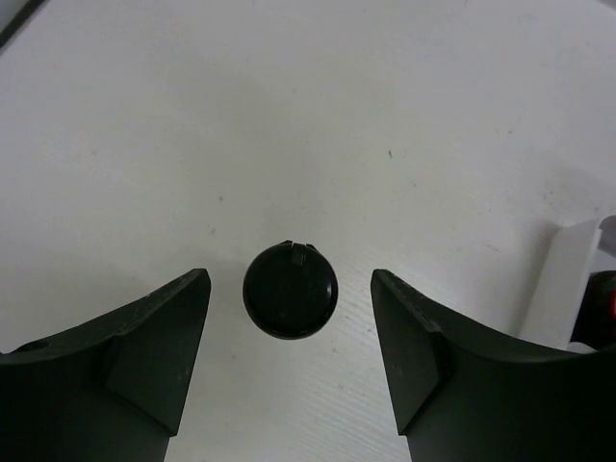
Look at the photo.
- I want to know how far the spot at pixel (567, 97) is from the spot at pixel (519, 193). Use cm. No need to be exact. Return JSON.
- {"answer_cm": 11}
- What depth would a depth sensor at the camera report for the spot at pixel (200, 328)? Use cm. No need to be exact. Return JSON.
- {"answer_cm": 14}
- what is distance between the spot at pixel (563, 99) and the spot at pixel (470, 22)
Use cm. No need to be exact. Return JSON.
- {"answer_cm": 10}
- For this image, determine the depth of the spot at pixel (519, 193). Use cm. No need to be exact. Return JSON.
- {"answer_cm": 30}
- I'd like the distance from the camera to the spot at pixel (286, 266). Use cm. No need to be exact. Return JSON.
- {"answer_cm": 16}
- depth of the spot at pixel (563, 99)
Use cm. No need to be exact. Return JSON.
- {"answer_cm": 32}
